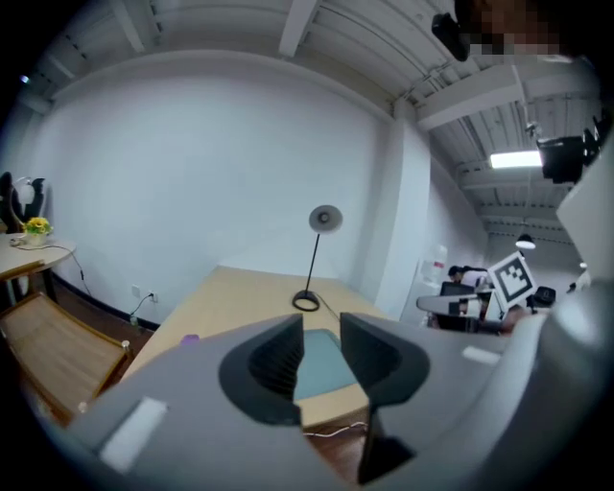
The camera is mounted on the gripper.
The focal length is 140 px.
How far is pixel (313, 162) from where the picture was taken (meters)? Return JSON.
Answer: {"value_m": 1.035}
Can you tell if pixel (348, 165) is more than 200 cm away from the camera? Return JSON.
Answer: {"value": false}
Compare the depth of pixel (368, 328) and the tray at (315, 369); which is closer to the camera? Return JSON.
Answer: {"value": "pixel (368, 328)"}
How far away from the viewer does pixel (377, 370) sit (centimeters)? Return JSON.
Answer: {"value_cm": 6.6}
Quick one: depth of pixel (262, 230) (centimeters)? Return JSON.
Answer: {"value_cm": 97.6}
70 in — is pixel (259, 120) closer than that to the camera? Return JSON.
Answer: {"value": true}
